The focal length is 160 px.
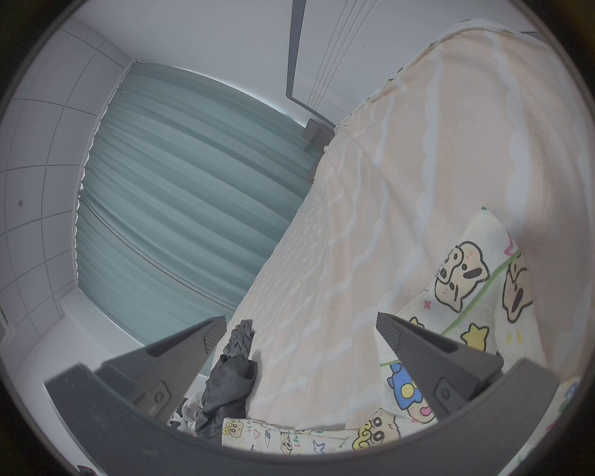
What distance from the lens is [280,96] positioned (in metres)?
0.831

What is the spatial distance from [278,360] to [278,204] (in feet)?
3.719

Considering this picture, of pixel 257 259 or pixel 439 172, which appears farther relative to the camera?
pixel 257 259

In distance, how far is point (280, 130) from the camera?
115.1 centimetres

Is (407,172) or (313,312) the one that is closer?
(407,172)

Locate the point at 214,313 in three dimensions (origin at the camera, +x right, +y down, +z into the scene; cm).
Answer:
(-85.1, 77.6, 145.0)

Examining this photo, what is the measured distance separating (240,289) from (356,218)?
4.707ft

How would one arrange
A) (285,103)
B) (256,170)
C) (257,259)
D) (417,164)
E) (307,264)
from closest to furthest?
(417,164) < (307,264) < (285,103) < (256,170) < (257,259)

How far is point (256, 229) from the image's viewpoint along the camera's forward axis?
130.2 cm

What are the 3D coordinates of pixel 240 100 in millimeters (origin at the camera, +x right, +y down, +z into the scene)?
(-462, -1110, 1005)

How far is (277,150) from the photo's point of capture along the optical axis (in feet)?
3.911

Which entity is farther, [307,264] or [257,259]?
[257,259]

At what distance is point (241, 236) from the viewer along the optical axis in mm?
1300

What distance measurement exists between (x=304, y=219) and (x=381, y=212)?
1.613 ft

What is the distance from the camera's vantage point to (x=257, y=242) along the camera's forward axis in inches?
52.49

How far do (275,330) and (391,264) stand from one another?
1.095 feet

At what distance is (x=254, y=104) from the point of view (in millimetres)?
1024

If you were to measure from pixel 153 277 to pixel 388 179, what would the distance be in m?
1.978

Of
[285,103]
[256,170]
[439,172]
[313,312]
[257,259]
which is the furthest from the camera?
[257,259]

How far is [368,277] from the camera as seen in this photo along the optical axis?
0.188 m

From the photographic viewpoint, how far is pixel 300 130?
1146 millimetres

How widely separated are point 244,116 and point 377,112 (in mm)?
1305

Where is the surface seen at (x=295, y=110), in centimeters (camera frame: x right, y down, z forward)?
(-1.3, -88.4, 93.0)
